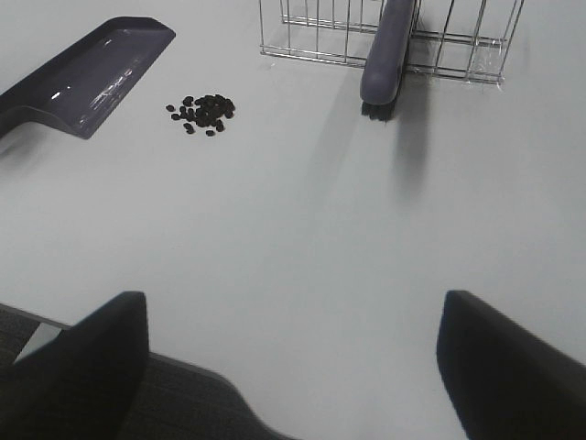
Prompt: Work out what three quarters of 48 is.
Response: Three quarters of 48 is 36.

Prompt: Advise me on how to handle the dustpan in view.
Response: Grip it by the handle and keep it level

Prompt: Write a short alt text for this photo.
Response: Dark beans, dustpan and brush on a white table

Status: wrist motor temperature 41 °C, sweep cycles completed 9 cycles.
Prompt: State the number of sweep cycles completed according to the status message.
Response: 9 cycles

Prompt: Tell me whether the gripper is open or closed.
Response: Open

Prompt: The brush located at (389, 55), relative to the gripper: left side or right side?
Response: right

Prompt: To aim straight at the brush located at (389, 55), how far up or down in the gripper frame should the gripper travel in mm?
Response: up: 53 mm

